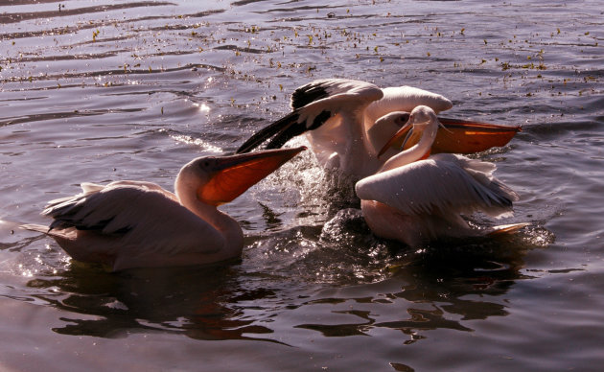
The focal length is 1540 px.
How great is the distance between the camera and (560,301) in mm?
7055

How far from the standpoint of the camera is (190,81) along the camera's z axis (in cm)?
1723

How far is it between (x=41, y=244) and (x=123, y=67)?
9540 mm

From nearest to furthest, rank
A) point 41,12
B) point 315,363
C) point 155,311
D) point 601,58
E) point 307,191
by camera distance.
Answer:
point 315,363
point 155,311
point 307,191
point 601,58
point 41,12

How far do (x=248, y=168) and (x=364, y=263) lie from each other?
0.81m

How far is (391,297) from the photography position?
731 centimetres

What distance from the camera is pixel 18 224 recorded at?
30.4ft

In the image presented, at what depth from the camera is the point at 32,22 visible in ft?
79.5

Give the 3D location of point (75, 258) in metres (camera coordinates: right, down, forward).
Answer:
(-1.22, 0.39, 8.27)

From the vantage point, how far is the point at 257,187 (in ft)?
37.4

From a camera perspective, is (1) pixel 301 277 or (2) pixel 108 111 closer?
(1) pixel 301 277

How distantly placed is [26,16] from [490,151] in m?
14.4

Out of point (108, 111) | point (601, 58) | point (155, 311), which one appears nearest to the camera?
point (155, 311)

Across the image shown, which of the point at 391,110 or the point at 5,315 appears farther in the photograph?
the point at 391,110

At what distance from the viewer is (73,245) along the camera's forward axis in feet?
26.9

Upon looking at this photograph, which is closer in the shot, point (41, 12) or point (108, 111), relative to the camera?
point (108, 111)

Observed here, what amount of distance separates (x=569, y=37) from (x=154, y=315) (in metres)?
13.7

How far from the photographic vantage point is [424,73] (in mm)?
16969

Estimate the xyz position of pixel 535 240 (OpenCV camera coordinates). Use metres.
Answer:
(1.31, 0.31, 8.69)

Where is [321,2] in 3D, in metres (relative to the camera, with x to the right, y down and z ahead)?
(0.36, -3.38, 28.39)

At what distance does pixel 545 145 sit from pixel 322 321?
5848 millimetres

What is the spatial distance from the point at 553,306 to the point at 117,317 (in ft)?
6.50

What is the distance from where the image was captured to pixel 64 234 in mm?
8312
